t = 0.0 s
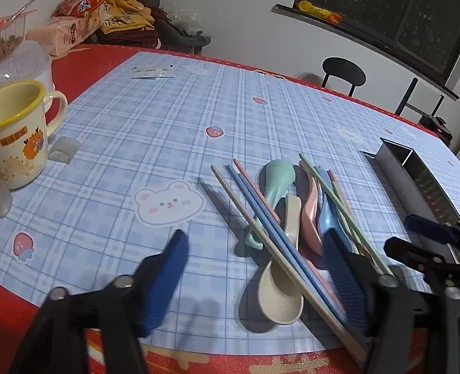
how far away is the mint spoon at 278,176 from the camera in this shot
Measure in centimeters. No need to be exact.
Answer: About 26 centimeters.
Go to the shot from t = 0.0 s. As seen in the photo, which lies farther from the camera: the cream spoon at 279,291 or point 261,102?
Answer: Point 261,102.
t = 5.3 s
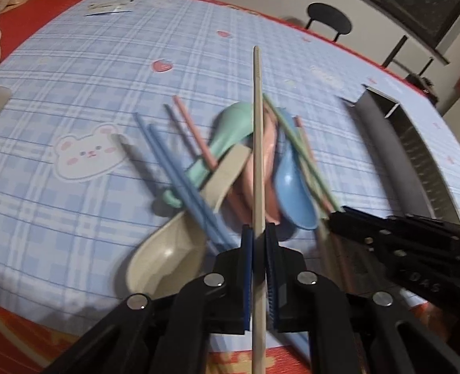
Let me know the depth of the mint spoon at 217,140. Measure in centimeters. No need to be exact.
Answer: About 20 centimeters.
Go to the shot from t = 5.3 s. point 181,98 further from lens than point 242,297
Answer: Yes.
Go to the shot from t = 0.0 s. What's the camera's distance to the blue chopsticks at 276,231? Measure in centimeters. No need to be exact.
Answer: About 20 centimeters.
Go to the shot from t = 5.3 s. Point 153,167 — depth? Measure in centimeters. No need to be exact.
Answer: About 18 centimeters.
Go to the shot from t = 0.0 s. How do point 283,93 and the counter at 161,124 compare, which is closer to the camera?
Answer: The counter at 161,124.
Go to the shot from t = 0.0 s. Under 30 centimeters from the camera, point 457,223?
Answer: Yes.
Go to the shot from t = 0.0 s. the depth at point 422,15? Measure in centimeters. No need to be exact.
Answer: About 95 centimeters.
